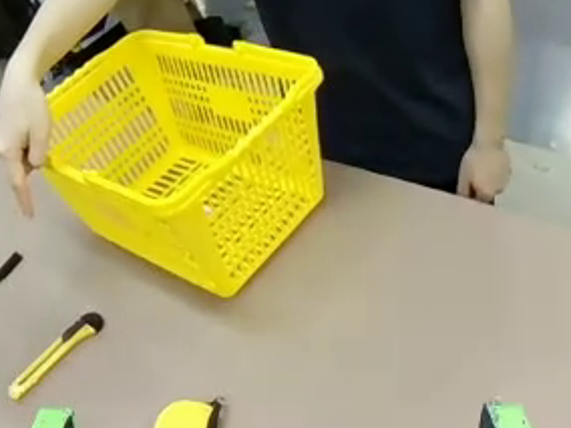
<question>The surface at <433, 159> or the surface at <278, 129>: which one is nearer the camera? Tell me briefly.</question>
<answer>It looks like the surface at <278, 129> is nearer.</answer>
<question>What's the distance from my viewpoint to the surface at <238, 71>, in cm? Tell me briefly.</question>
<answer>About 87.9 cm.</answer>
<question>Is the surface at <248, 232> more remote from the camera than the surface at <376, 147>?</question>
<answer>no</answer>
<question>Tell me the distance between the camera and the surface at <145, 203>. Answer in cm. Tell me briefly.</question>
<answer>Around 74.6 cm.</answer>
<question>Quick one: depth of the surface at <469, 300>, in cm? Tell me briefly.</question>
<answer>The camera is 74.2 cm from the surface at <469, 300>.</answer>
<question>How far do you reckon the surface at <376, 147> is from the surface at <238, 71>, in cm? Tell me briefly.</question>
<answer>Somewhere around 23.2 cm.</answer>
